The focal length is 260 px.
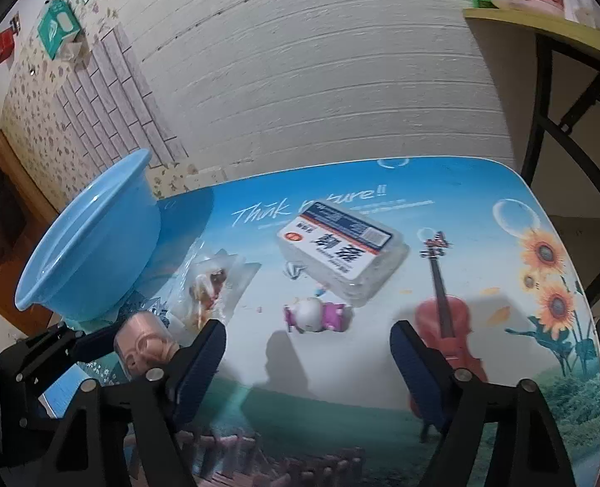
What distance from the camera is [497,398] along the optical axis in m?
0.052

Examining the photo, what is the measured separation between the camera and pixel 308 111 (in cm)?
62.8

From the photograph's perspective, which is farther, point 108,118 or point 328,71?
point 108,118

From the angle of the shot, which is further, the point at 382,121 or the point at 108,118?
the point at 108,118

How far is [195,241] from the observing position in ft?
0.831

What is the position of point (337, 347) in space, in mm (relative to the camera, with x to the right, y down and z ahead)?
(21, 60, 139)

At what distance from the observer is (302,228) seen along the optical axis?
17.9cm

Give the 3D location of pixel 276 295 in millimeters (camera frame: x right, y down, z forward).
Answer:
(-17, 37, 177)

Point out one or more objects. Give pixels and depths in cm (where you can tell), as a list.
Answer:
- label (341, 250): 15.5 cm
- basin (93, 250): 16.8 cm
- table (431, 426)

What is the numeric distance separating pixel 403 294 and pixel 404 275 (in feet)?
0.048

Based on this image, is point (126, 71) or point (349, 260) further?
point (126, 71)

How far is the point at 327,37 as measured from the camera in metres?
0.456

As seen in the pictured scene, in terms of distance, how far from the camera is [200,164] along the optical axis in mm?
838

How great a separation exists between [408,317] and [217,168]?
0.844 m

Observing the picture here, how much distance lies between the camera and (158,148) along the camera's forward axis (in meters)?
0.802

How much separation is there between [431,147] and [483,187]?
0.513m

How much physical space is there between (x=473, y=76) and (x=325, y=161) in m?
0.507

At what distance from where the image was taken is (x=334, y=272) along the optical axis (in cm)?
14.6
